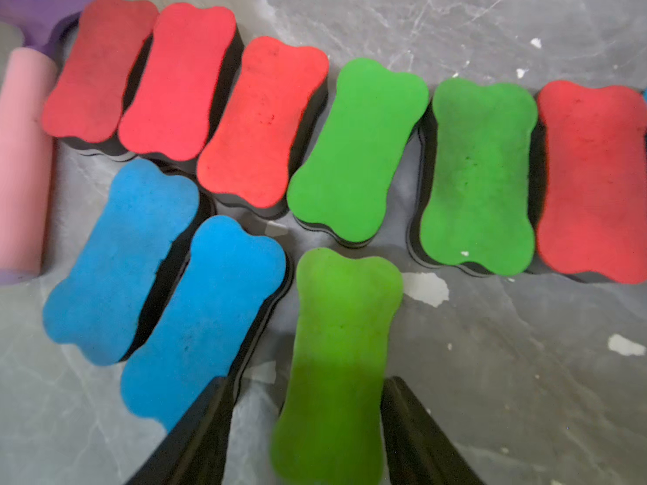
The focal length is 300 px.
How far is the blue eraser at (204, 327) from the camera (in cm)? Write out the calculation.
True size ≈ 3.1 cm
Endpoints: (166, 307), (241, 347)
Apparent size = √((241 − 166)² + (347 − 307)²) = 85 px
Depth = focal length × true size / apparent size = 300 × 3.1 / 85 = 10.9 cm
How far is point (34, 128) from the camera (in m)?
0.135
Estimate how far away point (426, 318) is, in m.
0.118
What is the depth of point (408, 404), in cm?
7.9
